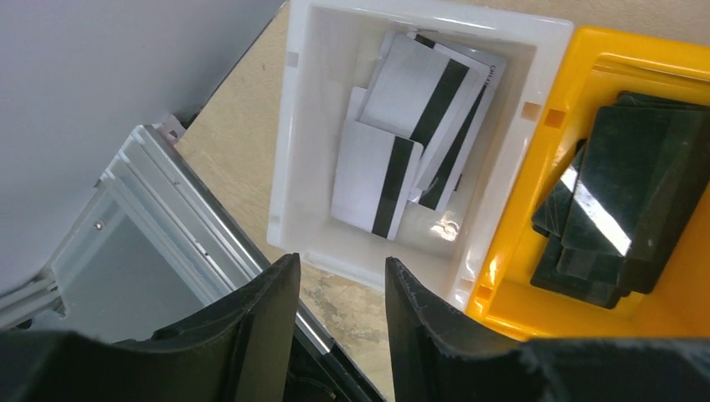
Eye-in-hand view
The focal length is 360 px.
* **the yellow bin at pixel <614, 62> z distance from camera (centimetres):** 13.5
* **depth reading for the card at pixel <378, 155> (centimetres):** 24.2
* **true distance the yellow bin at pixel <614, 62> to the card at pixel <378, 155> (centimetres):** 13.9
